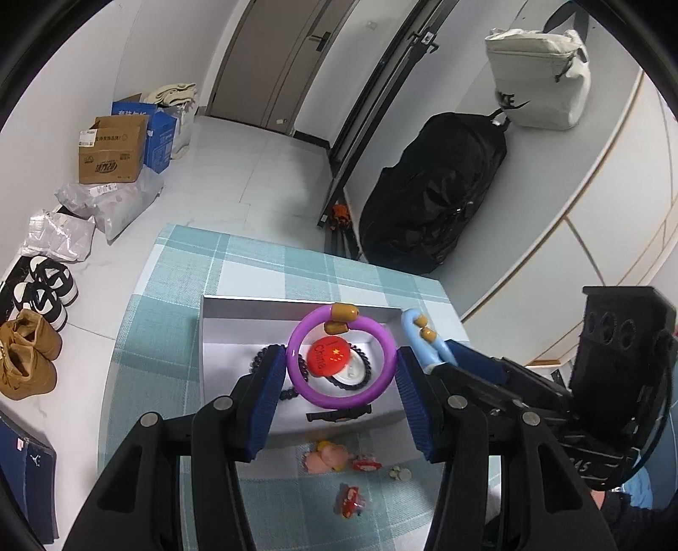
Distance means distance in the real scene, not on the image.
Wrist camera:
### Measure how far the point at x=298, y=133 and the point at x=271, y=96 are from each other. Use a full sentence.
distance from the point at x=298, y=133 to the point at x=271, y=96 is roughly 457 mm

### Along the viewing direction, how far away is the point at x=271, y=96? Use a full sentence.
The point at x=271, y=96 sits 1780 mm from the camera.

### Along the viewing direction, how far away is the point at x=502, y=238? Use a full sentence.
In this image, the depth of the point at x=502, y=238 is roughly 464 mm.

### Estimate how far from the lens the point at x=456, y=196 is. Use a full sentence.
The range from the camera to the point at x=456, y=196 is 465 mm.

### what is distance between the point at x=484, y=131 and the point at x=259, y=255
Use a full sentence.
The actual distance between the point at x=484, y=131 and the point at x=259, y=255 is close to 515 mm.

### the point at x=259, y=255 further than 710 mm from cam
No

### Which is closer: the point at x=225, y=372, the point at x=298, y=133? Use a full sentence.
Measured from the camera, the closer of the point at x=225, y=372 and the point at x=298, y=133 is the point at x=225, y=372.

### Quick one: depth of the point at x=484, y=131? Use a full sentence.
From the lens, the point at x=484, y=131 is about 417 mm away.

